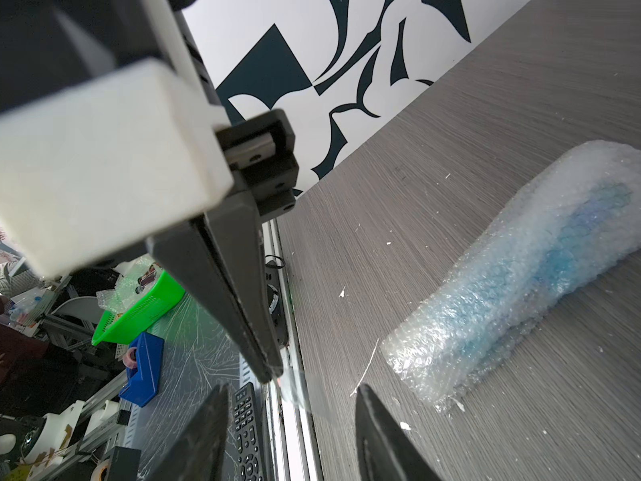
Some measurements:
Find the bubble wrap. Give the pixel, then the depth in centimetres.
=> (541,271), 23.9cm
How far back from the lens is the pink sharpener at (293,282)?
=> I don't see a pink sharpener.
